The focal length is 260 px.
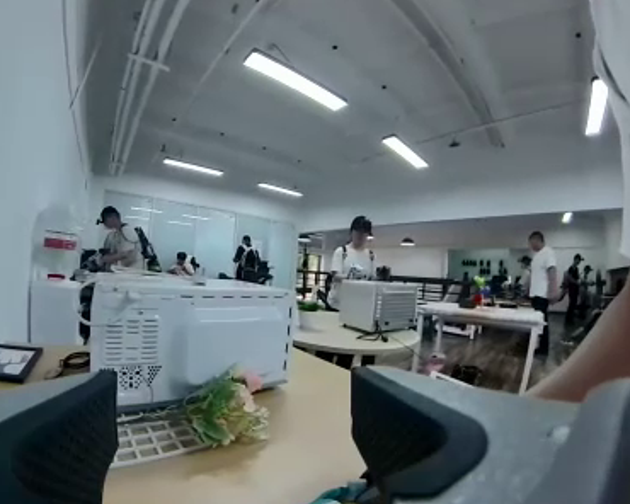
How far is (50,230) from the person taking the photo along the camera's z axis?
0.99 meters

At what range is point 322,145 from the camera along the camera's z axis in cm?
542.0

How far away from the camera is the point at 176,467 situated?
0.921ft

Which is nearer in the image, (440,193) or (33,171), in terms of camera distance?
(33,171)

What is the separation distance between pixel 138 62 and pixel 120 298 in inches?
96.05

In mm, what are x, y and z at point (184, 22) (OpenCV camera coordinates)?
(-1295, -2658, 2069)

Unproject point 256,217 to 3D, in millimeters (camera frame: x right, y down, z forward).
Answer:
(-1394, -853, 6063)

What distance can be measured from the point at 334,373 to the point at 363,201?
18.019ft

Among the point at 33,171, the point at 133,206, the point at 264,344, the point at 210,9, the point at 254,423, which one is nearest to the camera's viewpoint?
the point at 254,423

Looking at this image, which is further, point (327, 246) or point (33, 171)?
point (327, 246)

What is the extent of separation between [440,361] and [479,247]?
3516mm

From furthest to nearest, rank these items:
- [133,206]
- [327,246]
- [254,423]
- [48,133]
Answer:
1. [327,246]
2. [133,206]
3. [48,133]
4. [254,423]

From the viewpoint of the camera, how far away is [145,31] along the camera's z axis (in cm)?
129.5

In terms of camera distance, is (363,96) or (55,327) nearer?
(55,327)

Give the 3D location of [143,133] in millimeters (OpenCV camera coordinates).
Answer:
(-3550, -2629, 4396)

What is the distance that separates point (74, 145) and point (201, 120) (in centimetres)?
297.2

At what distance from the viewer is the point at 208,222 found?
17.632ft

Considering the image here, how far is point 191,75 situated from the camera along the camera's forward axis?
3004 millimetres

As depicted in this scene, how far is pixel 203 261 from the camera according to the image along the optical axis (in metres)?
5.23

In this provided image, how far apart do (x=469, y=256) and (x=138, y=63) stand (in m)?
6.21

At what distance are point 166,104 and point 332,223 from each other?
4.40 m

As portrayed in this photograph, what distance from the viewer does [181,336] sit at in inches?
16.53

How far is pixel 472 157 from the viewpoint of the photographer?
4.95 metres
